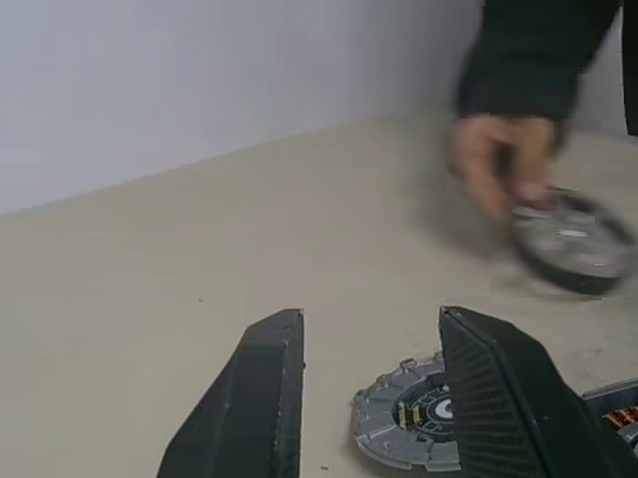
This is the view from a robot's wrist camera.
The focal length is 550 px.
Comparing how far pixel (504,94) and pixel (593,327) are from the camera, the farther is pixel (504,94).
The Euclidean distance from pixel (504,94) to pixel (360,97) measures 18.0 inches.
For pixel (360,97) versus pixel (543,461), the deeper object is pixel (360,97).
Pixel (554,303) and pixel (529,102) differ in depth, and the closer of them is pixel (554,303).
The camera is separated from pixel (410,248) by 17.3 inches.
